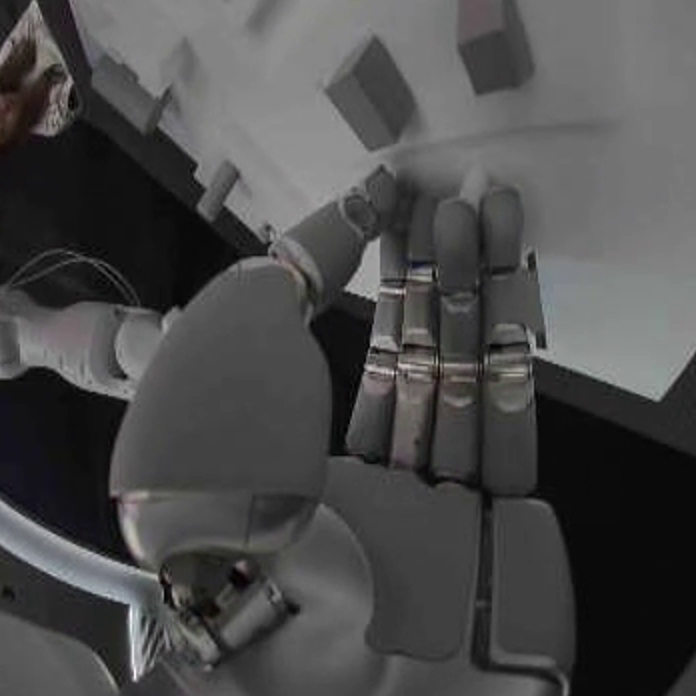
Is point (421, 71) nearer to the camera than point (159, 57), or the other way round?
Point (421, 71), it seems.
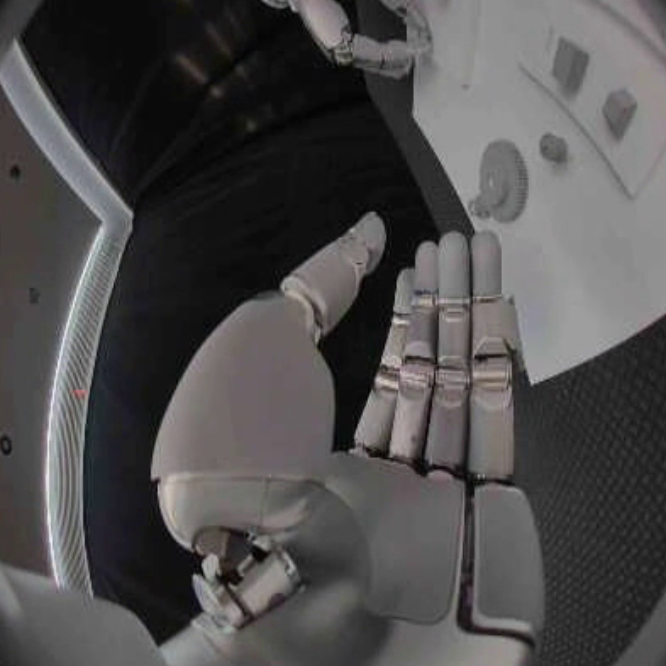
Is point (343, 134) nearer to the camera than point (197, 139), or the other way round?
Point (343, 134), it seems.
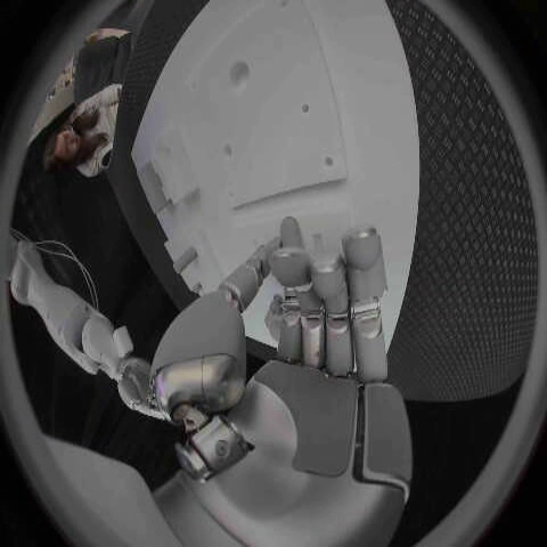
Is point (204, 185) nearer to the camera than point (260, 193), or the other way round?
Point (260, 193), it seems.
